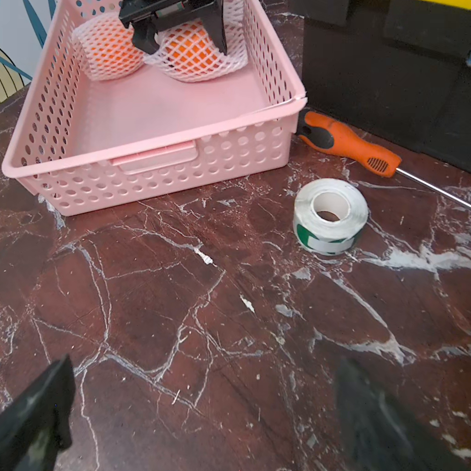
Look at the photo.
> If the gripper's lateral error is its position minus the short white tape roll's, with leftward positive in the camera view, is that error negative or positive?
Positive.
> Would the left arm have the shorter reach to the short white tape roll, if arms stood at the photo's left and right edges?
No.
